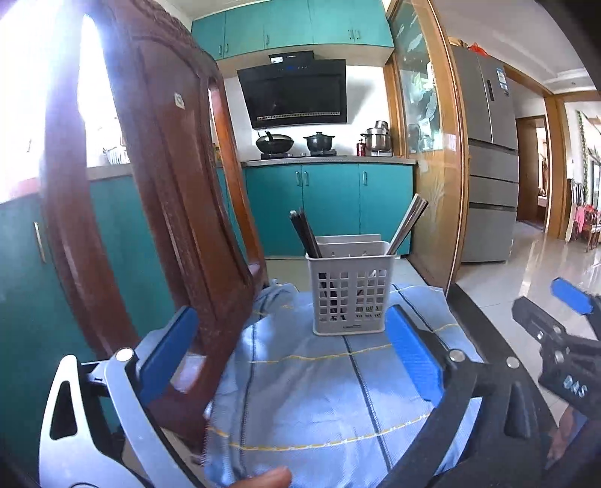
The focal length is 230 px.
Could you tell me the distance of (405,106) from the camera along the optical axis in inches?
59.53

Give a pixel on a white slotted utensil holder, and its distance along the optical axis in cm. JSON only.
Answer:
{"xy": [351, 289], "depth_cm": 36.1}

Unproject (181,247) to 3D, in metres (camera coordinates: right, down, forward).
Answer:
(-0.121, 0.004, 0.235)

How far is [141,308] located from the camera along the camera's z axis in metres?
0.636

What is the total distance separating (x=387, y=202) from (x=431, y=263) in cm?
56.3

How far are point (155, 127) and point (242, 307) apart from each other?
0.295m

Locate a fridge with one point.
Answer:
(488, 158)

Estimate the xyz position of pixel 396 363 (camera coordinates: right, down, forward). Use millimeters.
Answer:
(168, 190, 301)

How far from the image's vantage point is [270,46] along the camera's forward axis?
138.3 cm

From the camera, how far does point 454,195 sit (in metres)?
0.977

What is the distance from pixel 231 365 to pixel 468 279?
5.585 ft

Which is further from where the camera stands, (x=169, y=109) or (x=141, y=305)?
(x=141, y=305)

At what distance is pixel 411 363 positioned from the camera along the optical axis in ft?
0.255

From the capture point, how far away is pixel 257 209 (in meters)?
1.766

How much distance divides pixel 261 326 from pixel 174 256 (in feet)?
0.845

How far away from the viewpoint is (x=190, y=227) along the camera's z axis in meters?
0.265

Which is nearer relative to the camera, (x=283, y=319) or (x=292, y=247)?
(x=283, y=319)

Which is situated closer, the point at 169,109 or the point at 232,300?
the point at 169,109

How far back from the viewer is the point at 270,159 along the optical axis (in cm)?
162.3

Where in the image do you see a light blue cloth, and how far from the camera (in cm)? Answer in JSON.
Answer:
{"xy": [319, 393], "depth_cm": 27.1}
